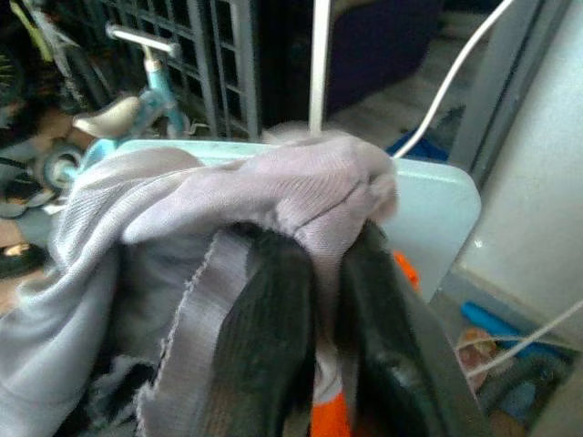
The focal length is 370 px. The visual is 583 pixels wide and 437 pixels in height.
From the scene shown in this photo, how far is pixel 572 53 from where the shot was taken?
0.534 m

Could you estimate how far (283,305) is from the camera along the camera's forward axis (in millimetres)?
61

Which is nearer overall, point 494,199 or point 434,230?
point 434,230

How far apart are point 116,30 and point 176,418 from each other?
4.281ft

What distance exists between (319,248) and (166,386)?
0.048 m

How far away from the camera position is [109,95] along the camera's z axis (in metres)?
1.180

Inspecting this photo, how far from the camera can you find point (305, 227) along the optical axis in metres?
0.072

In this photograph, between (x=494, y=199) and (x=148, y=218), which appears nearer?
(x=148, y=218)

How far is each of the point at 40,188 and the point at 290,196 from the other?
1.347m

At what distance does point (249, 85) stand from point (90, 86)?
1.758 ft

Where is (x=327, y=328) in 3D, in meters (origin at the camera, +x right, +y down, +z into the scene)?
(0.008, 0.024, 0.078)

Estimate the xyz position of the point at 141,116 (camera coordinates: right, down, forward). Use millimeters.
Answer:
(-456, -304, 1119)

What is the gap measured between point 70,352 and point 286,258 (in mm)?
91

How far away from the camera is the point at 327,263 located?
0.237 feet

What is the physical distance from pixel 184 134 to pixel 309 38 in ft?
1.774

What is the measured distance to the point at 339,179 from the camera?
2.97 inches

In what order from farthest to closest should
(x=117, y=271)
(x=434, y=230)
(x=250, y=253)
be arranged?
(x=434, y=230) → (x=117, y=271) → (x=250, y=253)

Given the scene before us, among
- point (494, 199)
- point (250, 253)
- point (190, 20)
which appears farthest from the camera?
point (190, 20)

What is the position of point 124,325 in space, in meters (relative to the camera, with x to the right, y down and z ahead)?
(-0.055, 0.036, 0.120)

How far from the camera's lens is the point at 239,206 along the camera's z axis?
83 mm

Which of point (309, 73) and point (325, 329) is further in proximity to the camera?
point (309, 73)

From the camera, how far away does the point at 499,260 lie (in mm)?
772

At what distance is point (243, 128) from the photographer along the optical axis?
3.944 feet
